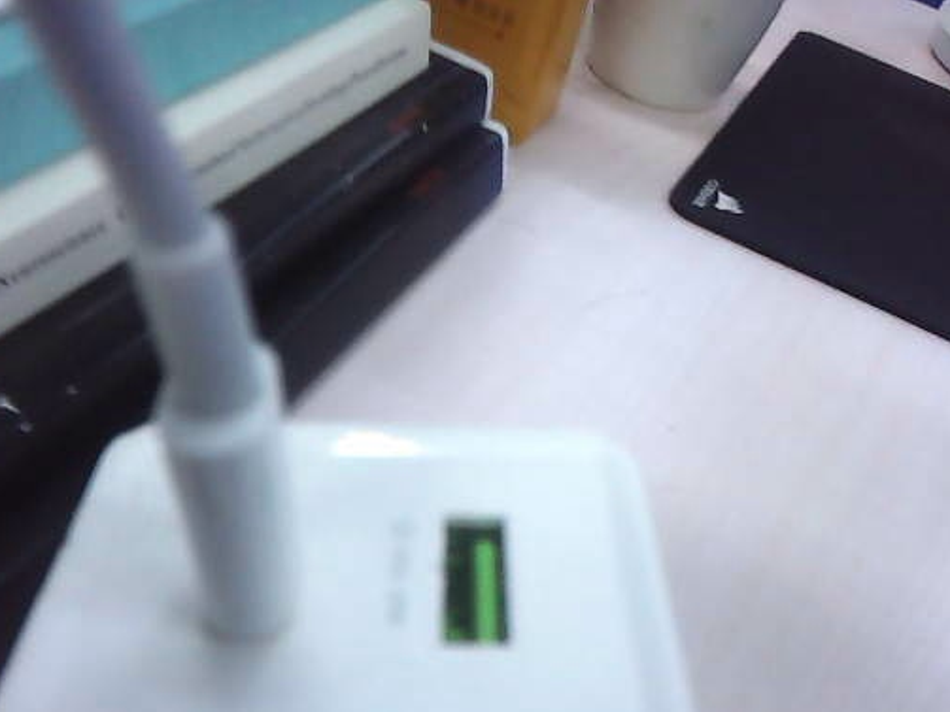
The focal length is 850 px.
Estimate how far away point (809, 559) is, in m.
0.254
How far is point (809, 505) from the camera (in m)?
0.269
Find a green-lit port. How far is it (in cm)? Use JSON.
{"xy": [478, 607], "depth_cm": 6.3}
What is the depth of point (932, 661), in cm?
23.8
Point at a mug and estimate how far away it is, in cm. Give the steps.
Position in the image: (671, 53)
Edges: (590, 53), (748, 53)
Apparent size = 748 - 590 = 158 px
Physical size ~ 8.2 cm
Depth = focal length * physical size / apparent size = 850 * 8.2 / 158 = 44.1 cm
